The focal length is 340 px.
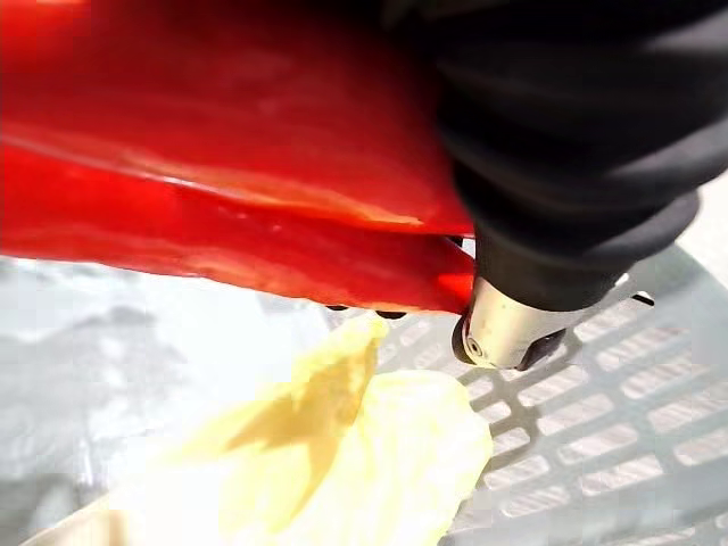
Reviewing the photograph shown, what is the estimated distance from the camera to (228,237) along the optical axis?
7.9 cm

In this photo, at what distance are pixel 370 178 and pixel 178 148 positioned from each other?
0.114 ft

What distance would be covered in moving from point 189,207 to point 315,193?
0.099 ft

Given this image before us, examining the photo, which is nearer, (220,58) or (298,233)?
(220,58)

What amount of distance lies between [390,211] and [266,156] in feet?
0.088

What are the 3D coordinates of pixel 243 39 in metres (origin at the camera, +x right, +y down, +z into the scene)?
(-0.020, -0.038, 0.053)

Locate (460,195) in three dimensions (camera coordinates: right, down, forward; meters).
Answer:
(0.017, -0.017, 0.067)

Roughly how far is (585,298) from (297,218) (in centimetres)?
6.6

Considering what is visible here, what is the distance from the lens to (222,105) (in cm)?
5.8

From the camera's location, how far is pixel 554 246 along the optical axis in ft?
0.199

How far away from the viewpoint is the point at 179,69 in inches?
2.13

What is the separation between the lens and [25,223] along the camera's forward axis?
6.8cm

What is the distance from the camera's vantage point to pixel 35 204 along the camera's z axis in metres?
0.067

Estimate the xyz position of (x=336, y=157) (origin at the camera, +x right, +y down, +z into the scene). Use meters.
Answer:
(-0.007, -0.024, 0.065)

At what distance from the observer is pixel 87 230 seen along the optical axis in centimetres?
7.2

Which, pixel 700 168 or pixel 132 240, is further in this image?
pixel 132 240

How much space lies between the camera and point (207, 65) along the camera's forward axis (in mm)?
55

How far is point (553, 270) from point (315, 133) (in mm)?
52

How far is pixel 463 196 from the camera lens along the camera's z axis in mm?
67
